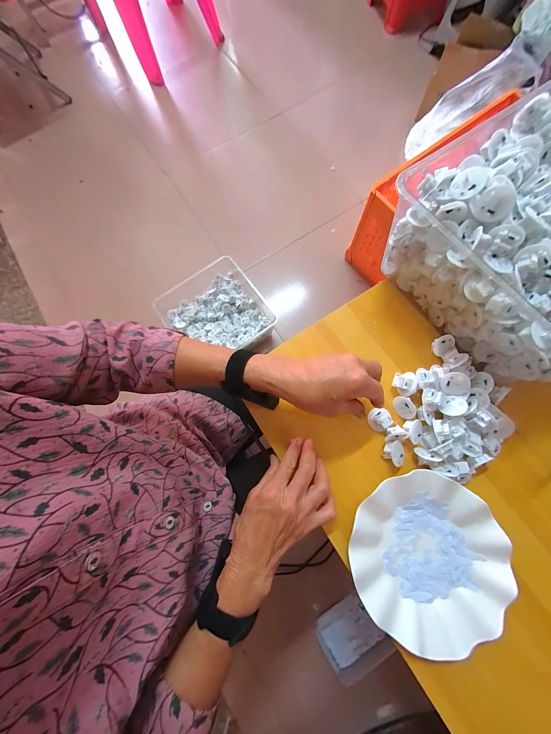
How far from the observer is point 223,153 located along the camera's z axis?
133.9 centimetres

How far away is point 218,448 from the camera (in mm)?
466

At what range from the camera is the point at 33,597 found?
15.8 centimetres

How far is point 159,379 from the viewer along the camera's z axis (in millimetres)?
303

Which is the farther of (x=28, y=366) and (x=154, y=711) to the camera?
(x=154, y=711)

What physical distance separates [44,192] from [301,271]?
1.496 m

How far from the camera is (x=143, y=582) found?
9.81 inches

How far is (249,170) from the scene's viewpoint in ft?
4.555

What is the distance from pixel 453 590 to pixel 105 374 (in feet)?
1.585

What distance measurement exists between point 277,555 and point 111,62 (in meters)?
2.515

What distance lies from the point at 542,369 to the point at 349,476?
0.256 metres

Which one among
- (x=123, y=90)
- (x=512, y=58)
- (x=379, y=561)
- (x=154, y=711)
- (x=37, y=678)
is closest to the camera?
(x=37, y=678)

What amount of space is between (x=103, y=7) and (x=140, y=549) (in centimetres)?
232.0

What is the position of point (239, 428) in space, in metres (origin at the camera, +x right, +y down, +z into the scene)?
(-0.068, 0.117, 0.490)

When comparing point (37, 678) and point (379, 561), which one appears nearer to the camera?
point (37, 678)

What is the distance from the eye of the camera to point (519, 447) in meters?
0.353

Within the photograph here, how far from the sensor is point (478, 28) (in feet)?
3.169

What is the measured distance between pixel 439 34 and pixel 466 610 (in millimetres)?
2097

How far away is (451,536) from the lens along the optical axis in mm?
326

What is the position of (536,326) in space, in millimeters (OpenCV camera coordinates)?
(272, -42, 270)

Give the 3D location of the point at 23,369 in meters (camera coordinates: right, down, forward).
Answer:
(-0.204, 0.002, 0.210)

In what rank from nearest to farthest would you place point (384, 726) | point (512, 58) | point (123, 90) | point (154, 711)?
point (154, 711) → point (384, 726) → point (512, 58) → point (123, 90)

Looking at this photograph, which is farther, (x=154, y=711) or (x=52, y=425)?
(x=154, y=711)
